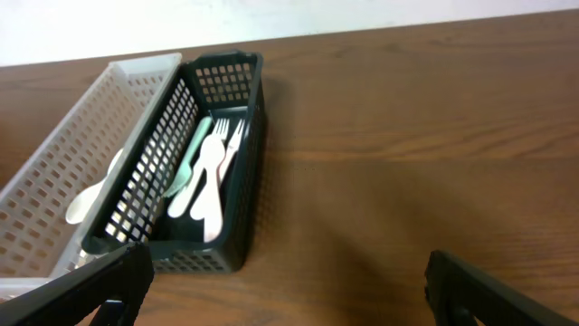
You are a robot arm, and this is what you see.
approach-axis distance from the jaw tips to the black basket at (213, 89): 14.7 in.
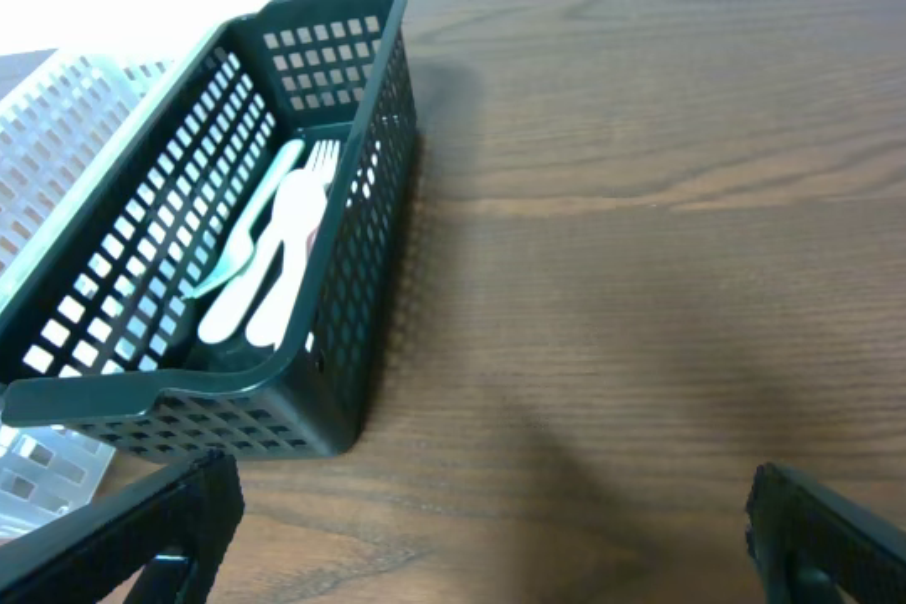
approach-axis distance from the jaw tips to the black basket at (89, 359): 5.0 in.
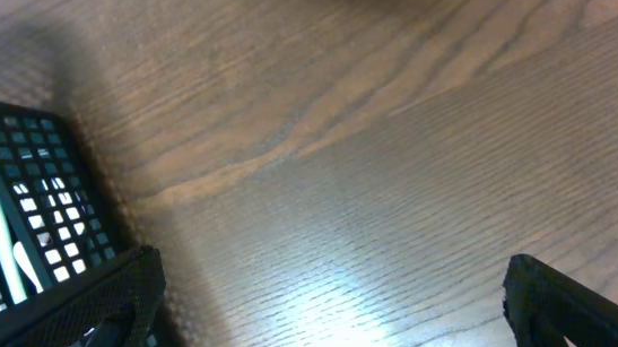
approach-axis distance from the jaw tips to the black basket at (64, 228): 4.9 in.
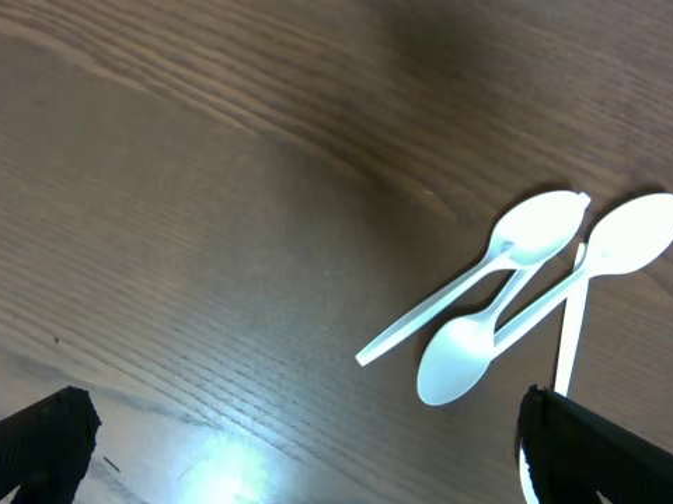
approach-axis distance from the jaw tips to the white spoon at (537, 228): 7.7 in.
